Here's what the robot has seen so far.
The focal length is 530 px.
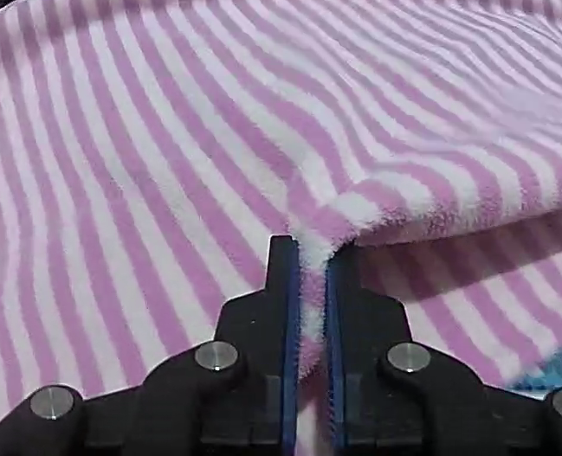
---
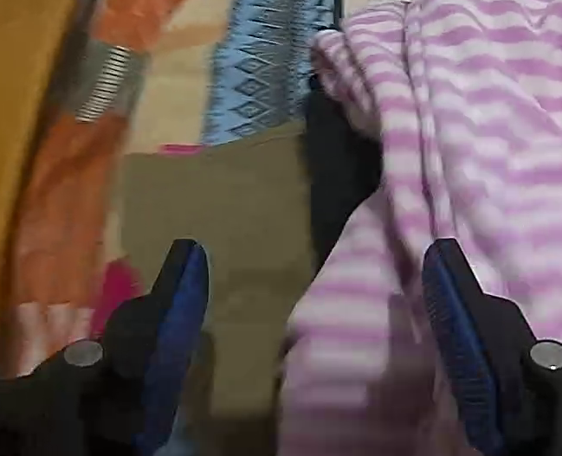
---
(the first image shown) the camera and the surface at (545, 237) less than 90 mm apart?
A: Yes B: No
B
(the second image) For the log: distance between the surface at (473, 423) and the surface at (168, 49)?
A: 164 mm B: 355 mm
B
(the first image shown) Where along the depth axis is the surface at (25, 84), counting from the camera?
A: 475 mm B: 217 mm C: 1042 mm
B
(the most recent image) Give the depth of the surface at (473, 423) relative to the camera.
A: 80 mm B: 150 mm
A
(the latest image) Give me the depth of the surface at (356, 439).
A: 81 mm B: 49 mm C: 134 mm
C
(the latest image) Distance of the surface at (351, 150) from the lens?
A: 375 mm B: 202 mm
B
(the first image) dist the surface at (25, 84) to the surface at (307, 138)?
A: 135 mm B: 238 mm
A
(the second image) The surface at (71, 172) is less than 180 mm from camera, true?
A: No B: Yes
A
